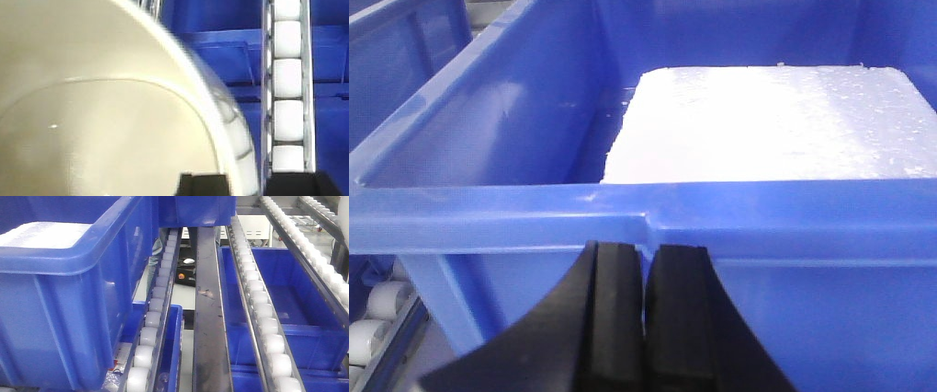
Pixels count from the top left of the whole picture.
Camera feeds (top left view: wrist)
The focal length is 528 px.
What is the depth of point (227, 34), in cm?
67.7
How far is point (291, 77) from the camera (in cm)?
41.0
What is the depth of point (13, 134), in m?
0.178
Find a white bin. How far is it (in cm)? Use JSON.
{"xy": [61, 179], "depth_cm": 18.0}
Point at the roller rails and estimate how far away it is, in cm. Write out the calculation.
Position in the image: (284, 10)
Opposite edges: (263, 4), (309, 4)
Size in the image = 309 − 263 = 46 px
True size ≈ 3.8 cm
Distance from the camera = focal length × true size ÷ size in the image = 528 × 3.8 ÷ 46 = 43.6 cm
